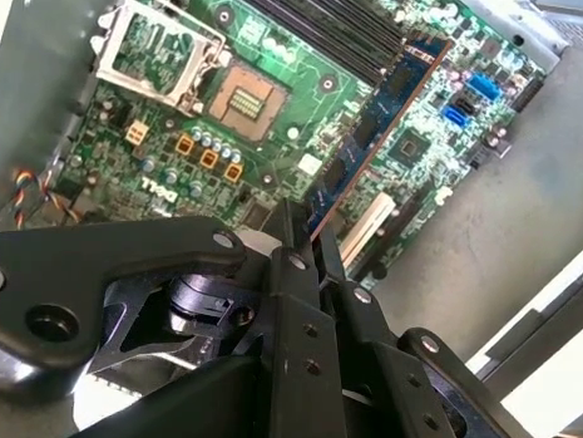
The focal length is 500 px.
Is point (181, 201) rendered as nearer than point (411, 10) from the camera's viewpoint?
No

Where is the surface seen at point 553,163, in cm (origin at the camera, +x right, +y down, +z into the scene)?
(15.1, -3.2, 29.0)

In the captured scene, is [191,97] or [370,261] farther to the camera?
[370,261]

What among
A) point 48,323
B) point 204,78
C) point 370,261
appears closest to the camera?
point 48,323

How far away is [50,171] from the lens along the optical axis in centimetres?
33.6

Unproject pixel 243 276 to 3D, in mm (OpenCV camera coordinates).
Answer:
(-11, 13, 112)

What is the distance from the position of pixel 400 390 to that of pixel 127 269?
5.2 cm

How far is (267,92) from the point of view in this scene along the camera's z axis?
0.32 meters

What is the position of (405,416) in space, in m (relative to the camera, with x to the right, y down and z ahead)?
(0.018, 0.032, 0.078)

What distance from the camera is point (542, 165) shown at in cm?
29.8

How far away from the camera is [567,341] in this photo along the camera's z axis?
0.23 m

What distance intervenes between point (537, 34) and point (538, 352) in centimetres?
21.2

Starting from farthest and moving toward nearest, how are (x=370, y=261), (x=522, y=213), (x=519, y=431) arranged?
(x=370, y=261) → (x=522, y=213) → (x=519, y=431)

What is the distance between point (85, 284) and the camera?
7.8 centimetres

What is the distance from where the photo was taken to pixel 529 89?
328 mm

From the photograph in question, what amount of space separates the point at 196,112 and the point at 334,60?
9.3 centimetres

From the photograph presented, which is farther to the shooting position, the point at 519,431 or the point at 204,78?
the point at 204,78

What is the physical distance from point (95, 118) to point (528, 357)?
287 millimetres

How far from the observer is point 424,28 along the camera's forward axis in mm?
311

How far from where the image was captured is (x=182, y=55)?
31.0 cm

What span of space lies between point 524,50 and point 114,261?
0.32 m

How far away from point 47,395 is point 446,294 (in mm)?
286

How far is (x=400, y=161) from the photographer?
0.35m
